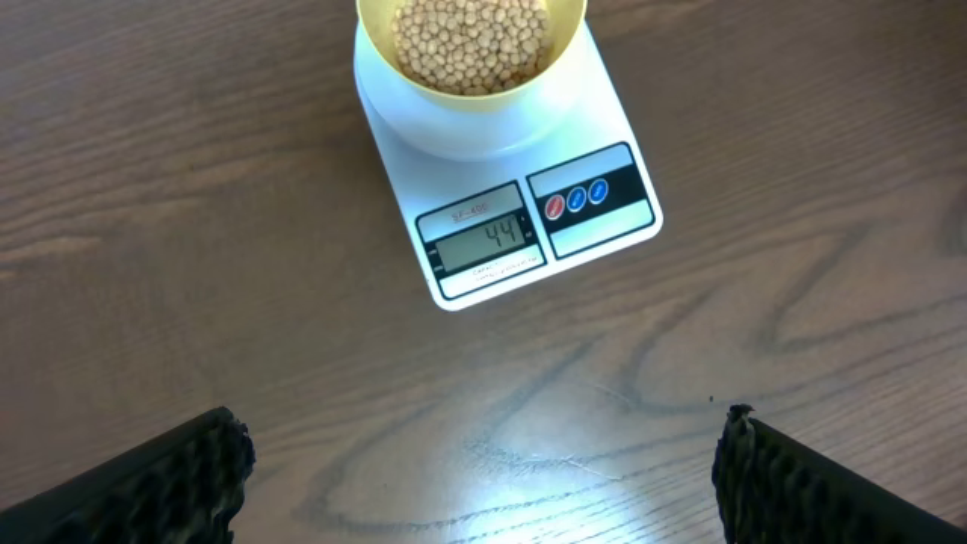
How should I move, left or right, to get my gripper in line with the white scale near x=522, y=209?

right

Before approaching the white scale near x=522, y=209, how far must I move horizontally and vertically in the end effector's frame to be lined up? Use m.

right: 0.022 / down: 0.026

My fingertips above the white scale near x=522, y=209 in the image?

no

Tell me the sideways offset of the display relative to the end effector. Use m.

right: 0.005

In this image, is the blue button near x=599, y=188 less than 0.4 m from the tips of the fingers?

yes

